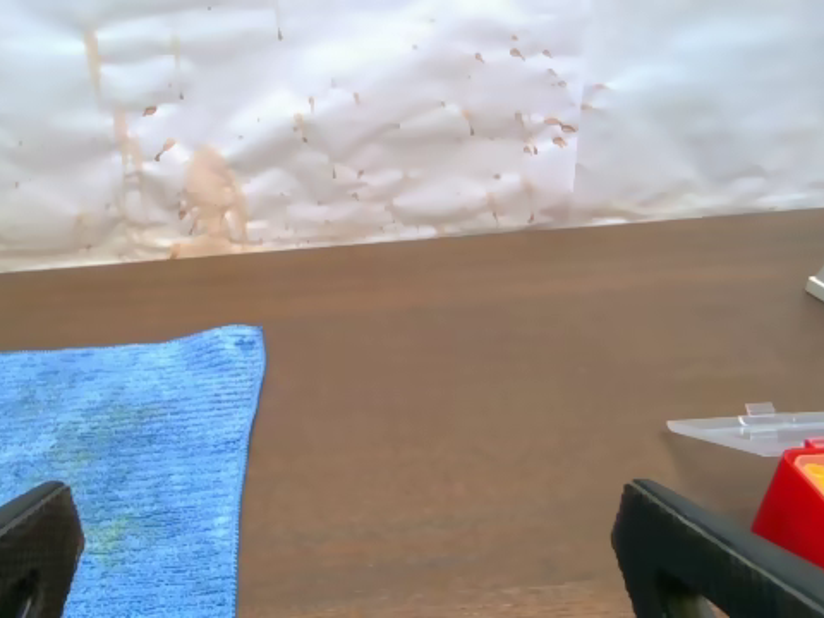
**What's the camera's distance to the cloth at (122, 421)? Give it in millimeters.**
Roughly 376 mm.

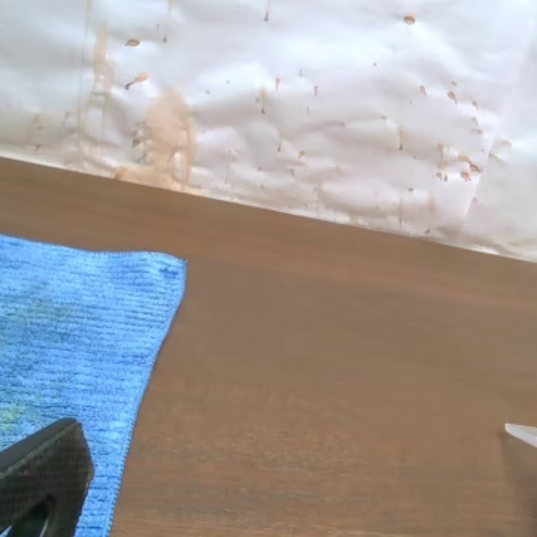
**What's the camera's distance to the cloth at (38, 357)? Give it in millimeters.**
Roughly 314 mm.

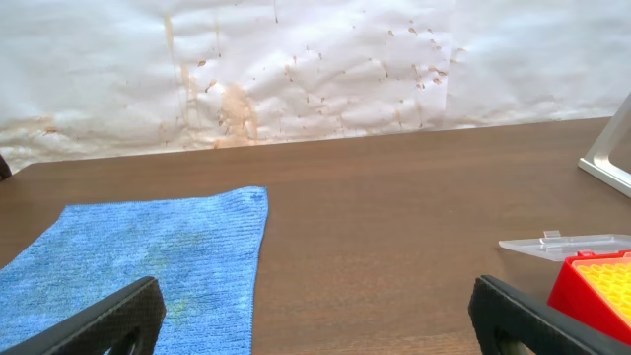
**What's the camera's distance to the cloth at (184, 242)? Give it in millimeters.**
Roughly 376 mm.

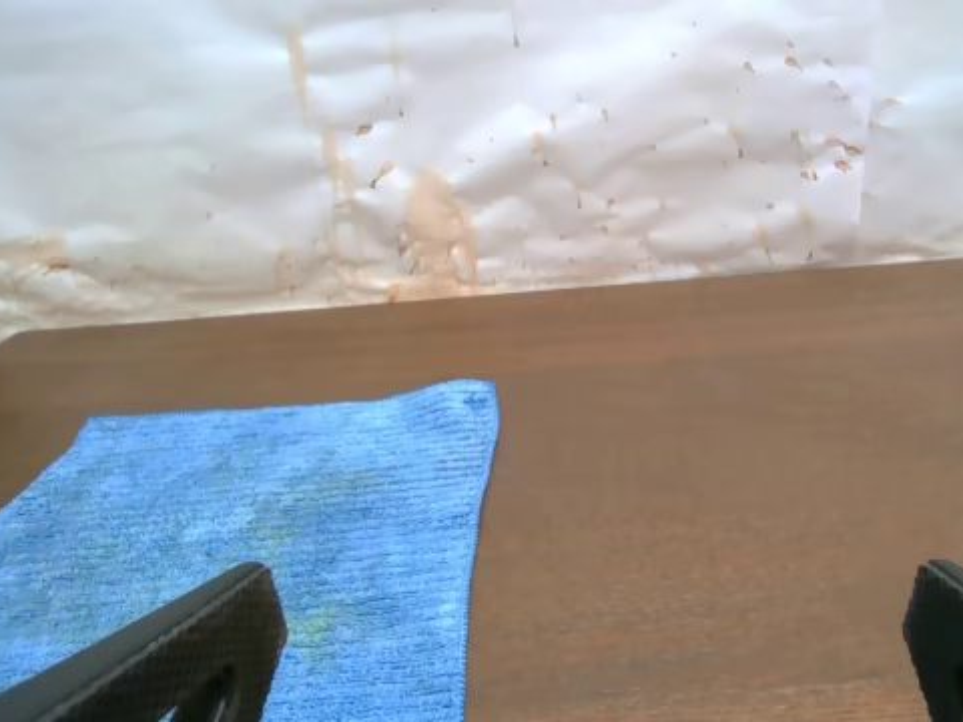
**What's the camera's distance to the cloth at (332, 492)? Give it in millimeters.**
Roughly 376 mm.

